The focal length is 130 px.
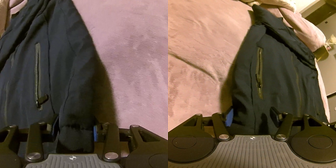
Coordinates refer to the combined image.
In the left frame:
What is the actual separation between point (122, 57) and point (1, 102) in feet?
1.18

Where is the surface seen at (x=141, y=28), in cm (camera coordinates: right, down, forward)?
(7.1, -6.7, 13.8)

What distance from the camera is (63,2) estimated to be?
0.865ft

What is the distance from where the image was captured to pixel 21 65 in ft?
0.95

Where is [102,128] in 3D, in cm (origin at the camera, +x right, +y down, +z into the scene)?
(1.4, 3.4, 9.7)

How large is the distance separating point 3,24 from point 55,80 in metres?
0.77

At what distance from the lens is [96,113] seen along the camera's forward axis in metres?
0.15

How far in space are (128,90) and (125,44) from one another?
56 millimetres

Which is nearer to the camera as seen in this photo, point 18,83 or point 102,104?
point 102,104

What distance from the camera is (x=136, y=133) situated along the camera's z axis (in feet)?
0.25

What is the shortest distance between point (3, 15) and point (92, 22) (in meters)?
0.75

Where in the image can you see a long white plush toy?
(1, 6)

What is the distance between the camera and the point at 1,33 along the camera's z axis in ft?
2.27

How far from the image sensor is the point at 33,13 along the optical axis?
1.142 feet

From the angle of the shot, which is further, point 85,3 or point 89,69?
point 85,3

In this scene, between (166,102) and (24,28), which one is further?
(24,28)

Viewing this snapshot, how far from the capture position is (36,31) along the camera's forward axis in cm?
30.0

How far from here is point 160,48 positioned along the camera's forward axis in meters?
0.12
